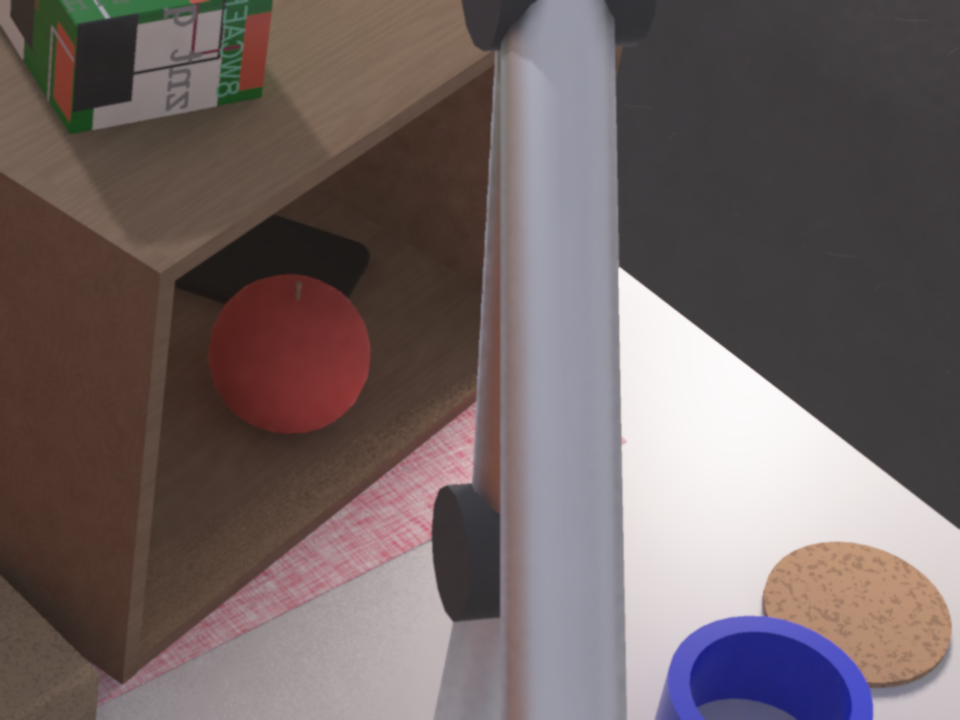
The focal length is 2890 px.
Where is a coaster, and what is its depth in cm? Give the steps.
Position in the image: (863, 608)
Opposite edges: (786, 555), (941, 660)
Size in pixels = sqrt((941 - 786)**2 + (660 - 555)**2) = 187 px
Actual size ~ 9.5 cm
Depth = focal length * actual size / size in pixels = 2890 * 9.5 / 187 = 146.8 cm
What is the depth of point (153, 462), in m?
1.247
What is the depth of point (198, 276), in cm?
152.8
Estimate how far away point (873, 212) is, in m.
1.799
